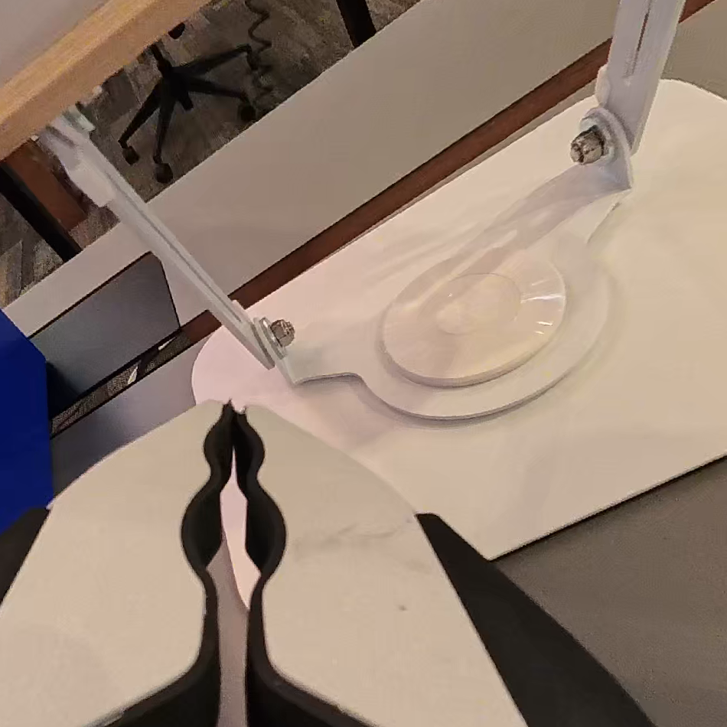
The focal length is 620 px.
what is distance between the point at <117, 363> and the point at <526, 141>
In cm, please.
Approximately 22.2cm.

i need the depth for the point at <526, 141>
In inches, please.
Its depth is about 11.8in.

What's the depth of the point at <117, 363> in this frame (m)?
About 0.324m from the camera.

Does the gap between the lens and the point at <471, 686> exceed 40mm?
yes

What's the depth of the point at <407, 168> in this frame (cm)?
33.1cm from the camera.

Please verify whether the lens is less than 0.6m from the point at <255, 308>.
yes

